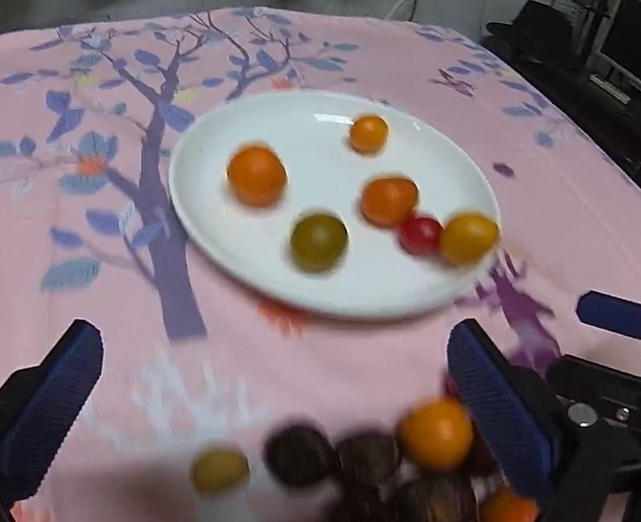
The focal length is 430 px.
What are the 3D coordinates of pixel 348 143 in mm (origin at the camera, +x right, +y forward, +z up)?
(27, 387, 108)

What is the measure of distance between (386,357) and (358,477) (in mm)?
83

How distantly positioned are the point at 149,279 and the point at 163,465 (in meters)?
0.119

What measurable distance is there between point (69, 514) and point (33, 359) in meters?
0.092

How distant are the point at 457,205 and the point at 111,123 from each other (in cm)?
31.6

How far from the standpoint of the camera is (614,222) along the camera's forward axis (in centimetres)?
39.0

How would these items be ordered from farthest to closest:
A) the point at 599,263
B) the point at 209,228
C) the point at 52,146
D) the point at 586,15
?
the point at 586,15, the point at 599,263, the point at 52,146, the point at 209,228

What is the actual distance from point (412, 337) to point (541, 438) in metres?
0.199

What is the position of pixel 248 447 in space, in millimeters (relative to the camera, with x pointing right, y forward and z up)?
(-34, 205, -97)

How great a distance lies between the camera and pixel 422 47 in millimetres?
613

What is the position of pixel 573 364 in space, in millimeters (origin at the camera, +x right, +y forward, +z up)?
(103, 150, -45)

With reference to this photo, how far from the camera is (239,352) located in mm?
238

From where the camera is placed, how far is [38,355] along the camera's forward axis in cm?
20.3

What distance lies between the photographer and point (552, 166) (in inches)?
17.30

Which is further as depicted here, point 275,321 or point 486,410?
point 275,321

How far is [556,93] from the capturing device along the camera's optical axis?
104.0 centimetres

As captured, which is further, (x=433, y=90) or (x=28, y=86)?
(x=433, y=90)

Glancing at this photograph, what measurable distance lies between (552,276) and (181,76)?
16.36 inches

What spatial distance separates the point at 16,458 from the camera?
60mm

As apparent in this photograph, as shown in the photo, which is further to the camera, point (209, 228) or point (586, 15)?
point (586, 15)

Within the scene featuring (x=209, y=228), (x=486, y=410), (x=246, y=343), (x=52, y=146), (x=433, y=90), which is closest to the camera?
(x=486, y=410)

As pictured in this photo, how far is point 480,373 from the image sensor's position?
99 mm

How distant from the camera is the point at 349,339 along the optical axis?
0.259 metres
